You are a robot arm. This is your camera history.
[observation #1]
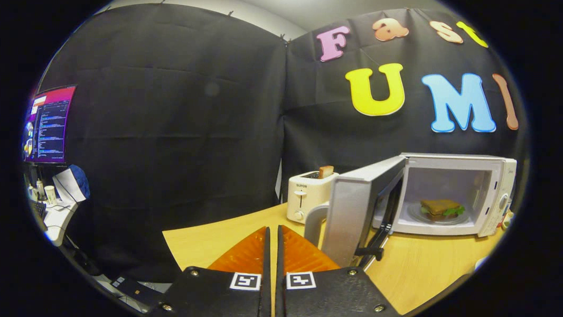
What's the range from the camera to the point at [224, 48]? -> 78.0 cm
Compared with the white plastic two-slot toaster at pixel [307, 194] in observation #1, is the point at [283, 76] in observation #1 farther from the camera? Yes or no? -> yes
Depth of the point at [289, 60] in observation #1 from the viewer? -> 107.5 cm
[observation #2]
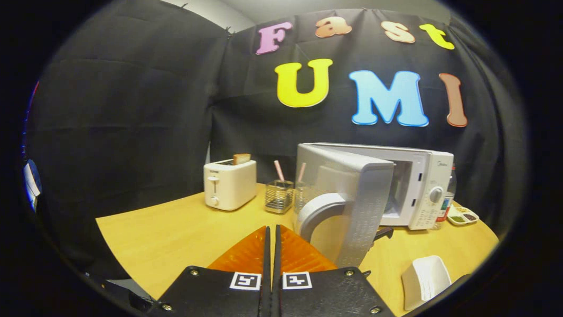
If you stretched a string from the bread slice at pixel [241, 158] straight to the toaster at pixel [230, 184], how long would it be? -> 13.1 cm
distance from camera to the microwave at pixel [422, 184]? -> 31.2 cm
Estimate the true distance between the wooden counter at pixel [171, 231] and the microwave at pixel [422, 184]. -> 62.6 cm
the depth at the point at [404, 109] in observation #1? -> 58.2 cm
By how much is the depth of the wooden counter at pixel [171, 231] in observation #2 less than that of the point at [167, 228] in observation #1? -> 32.5 cm
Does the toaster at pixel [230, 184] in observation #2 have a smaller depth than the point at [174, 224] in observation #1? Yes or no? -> yes
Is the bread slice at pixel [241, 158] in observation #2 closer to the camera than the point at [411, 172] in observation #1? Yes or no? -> no
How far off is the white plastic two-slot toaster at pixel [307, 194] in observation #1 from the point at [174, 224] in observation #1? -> 68.2 cm
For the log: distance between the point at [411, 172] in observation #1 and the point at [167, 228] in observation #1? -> 100.2 cm
